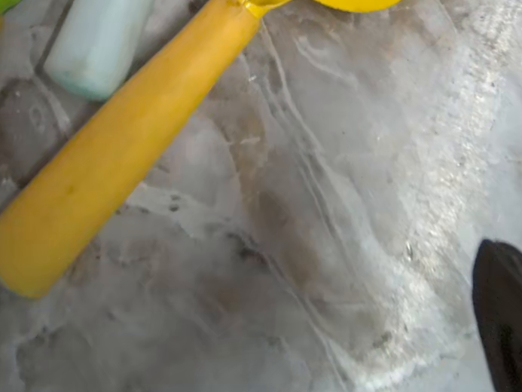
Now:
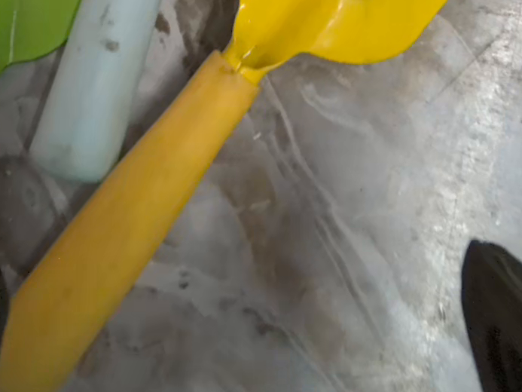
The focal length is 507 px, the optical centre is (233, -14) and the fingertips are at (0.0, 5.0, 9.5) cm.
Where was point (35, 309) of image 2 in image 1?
[38, 202]
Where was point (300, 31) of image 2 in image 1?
out of view
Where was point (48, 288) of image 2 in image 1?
[51, 187]
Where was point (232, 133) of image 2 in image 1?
[233, 62]
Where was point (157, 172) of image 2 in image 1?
[163, 89]
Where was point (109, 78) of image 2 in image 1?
[124, 5]
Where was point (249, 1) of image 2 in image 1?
out of view
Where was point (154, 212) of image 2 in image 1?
[158, 122]
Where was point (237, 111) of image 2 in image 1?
[240, 41]
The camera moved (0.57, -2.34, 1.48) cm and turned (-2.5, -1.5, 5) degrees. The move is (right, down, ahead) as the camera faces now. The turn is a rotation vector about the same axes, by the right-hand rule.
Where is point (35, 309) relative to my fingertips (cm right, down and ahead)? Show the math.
In image 1: (38, 202)
Lens distortion: small
Without the rotation = (38, 202) rotated by (2.5, 1.5, -5) degrees = (74, 190)
Shift in y = 190 − 309 = -119 px
Pixels from centre = 190 − (-14) = 204 px
Depth = (focal length × move down − pixels from centre × move ahead) ÷ shift = (507 × (-2.34) − 204 × 1.48) ÷ (-119) = (-1186.38 − 301.92) ÷ (-119) = -1488.3 ÷ (-119) = 12.5 cm
Right of the camera ≈ -4.9 cm
Down from the camera ≈ 7.4 cm
Offset = (right, down, depth) − fingertips = (-4.9, 7.4, 12.5) − (0.0, 5.0, 9.5) = (-4.9, 2.4, 3.0) cm
Between the fingers? no
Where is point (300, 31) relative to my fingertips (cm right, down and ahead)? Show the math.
In image 1: out of view, so can't triangulate
Depth by eye ≈ 14.1 cm
Right of the camera = (x − centre x) × depth ÷ focal length = (300 − 233) × 14.1 ÷ 507 = 1.9 cm
Down from the camera = (y − centre y) × depth ÷ focal length = (31 − (-14)) × 14.1 ÷ 507 = 1.3 cm
Offset = (right, down, depth) − fingertips = (1.9, 1.3, 14.1) − (0.0, 5.0, 9.5) = (1.9, -3.7, 4.6) cm
Between the fingers? no
